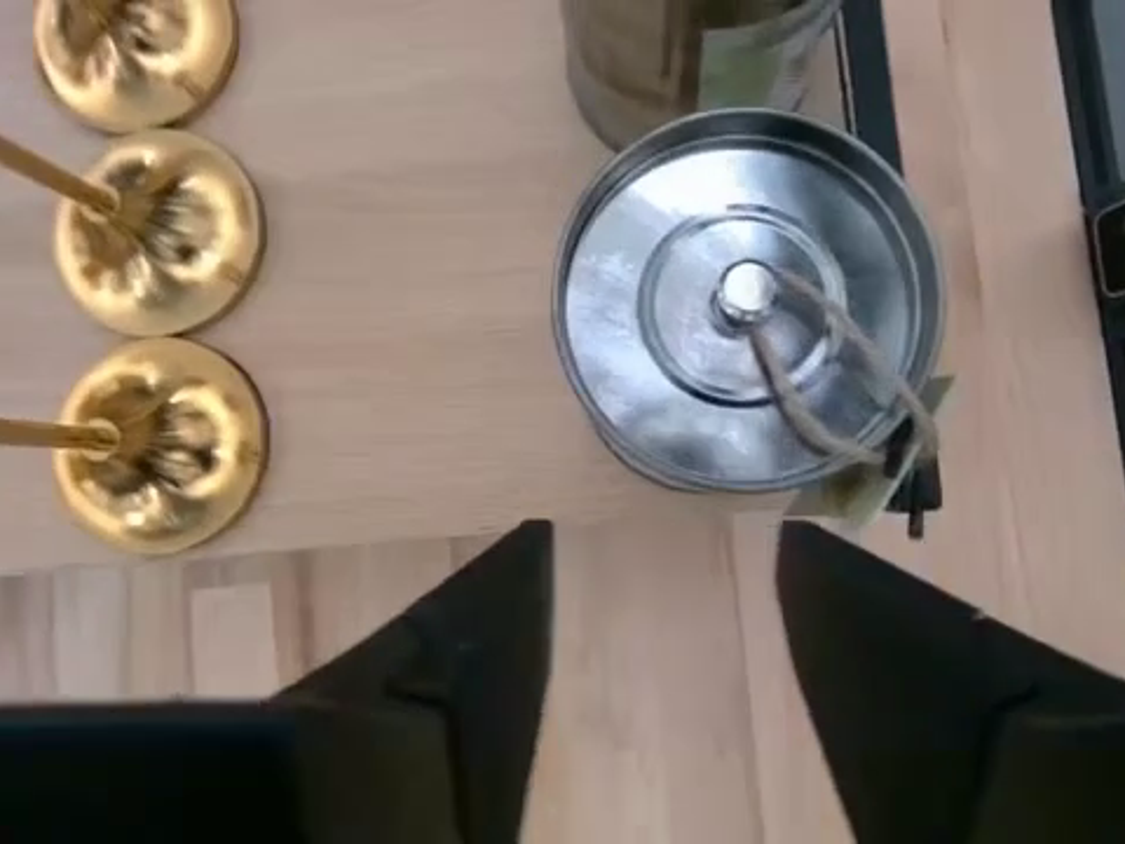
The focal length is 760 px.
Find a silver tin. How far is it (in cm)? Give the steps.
Position in the image: (748, 195)
Opposite edges: (554, 301), (943, 301)
Apparent size = 943 − 554 = 389 px
True size ≈ 7.6 cm
Depth = focal length × true size ÷ apparent size = 760 × 7.6 ÷ 389 = 14.8 cm
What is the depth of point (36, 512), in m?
0.24
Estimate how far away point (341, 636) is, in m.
0.38
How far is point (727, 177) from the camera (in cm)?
15.0
